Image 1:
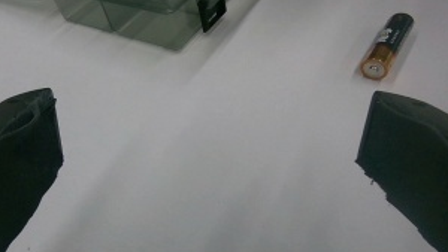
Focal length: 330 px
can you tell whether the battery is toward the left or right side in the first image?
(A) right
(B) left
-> (A) right
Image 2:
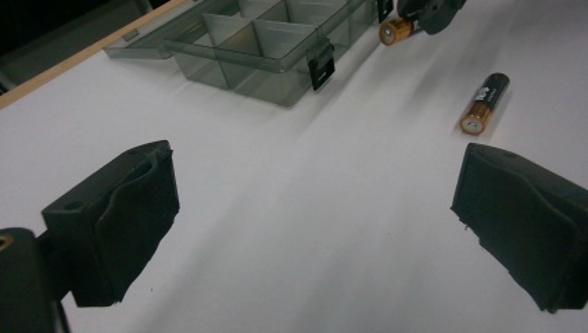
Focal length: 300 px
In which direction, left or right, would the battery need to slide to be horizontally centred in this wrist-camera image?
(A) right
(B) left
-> (B) left
